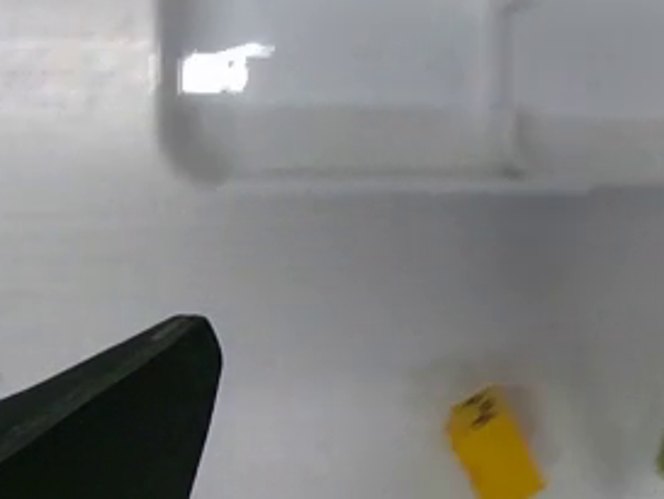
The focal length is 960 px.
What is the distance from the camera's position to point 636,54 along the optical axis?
33.0cm

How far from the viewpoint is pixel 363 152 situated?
1.101 feet

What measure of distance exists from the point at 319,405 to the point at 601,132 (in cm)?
14.2

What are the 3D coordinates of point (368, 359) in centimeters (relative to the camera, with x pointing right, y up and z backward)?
(1.4, -4.0, -35.0)

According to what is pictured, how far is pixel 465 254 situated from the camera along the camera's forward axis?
344 millimetres

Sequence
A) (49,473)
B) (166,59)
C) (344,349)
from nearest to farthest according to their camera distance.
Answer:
(49,473), (166,59), (344,349)

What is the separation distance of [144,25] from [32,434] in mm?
245

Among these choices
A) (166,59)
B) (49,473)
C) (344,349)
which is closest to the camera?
(49,473)

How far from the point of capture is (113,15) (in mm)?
327

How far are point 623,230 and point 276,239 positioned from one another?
0.416ft

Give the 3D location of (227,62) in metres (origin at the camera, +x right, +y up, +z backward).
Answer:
(-0.033, 0.062, -0.329)

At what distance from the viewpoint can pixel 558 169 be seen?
33.7 cm

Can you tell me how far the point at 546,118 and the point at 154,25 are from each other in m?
0.136

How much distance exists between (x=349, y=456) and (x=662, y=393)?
0.123 metres

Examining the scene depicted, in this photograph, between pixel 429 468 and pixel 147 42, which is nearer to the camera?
pixel 147 42

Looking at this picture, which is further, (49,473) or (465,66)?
(465,66)

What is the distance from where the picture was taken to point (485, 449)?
1.074 ft

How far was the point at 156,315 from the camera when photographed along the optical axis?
34.5cm

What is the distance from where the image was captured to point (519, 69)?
33.0cm

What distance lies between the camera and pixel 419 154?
33.6 cm

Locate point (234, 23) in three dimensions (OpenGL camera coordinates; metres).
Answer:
(-0.031, 0.075, -0.327)

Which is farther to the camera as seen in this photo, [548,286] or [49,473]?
[548,286]

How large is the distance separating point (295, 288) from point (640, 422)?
0.143 meters
